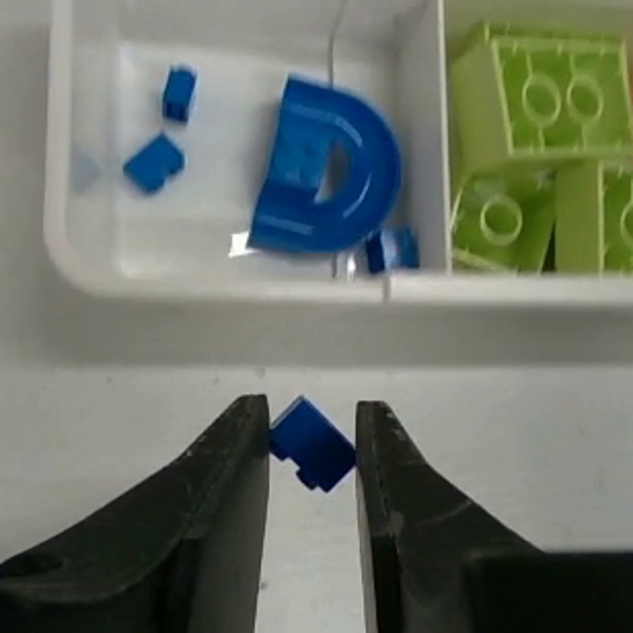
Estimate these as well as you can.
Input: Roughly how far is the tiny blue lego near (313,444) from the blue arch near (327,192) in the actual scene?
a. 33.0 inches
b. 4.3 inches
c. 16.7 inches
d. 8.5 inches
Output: b
